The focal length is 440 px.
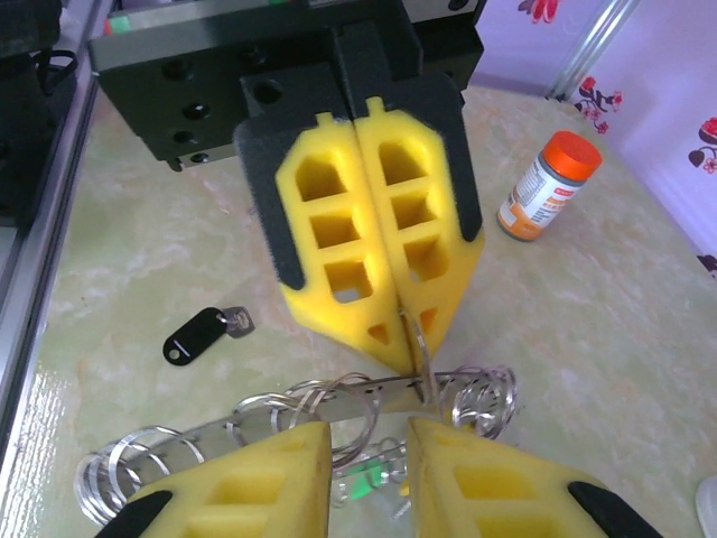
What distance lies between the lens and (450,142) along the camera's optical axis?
0.10 meters

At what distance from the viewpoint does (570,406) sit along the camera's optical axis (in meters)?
0.36

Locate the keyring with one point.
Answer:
(335, 392)

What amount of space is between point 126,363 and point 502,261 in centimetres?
34.6

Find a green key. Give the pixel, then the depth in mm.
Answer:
(359, 484), 272 mm

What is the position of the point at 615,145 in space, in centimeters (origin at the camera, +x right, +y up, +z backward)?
(41.8, 20.5, -71.1)

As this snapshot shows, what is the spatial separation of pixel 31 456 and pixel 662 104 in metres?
0.82

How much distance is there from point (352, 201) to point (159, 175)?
0.34 meters

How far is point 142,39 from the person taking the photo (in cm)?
9.2

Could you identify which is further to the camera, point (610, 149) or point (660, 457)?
point (610, 149)

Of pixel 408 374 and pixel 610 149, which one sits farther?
pixel 610 149

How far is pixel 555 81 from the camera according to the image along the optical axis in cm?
80.3

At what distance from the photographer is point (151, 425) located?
263mm

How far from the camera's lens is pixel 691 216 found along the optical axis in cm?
59.8

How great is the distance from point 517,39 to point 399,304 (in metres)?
0.78

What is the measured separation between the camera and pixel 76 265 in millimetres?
309

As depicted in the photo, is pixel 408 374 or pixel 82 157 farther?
pixel 82 157

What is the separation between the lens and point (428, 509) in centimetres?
6.8

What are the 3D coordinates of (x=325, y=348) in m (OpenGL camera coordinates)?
(-0.027, -0.058, -0.327)
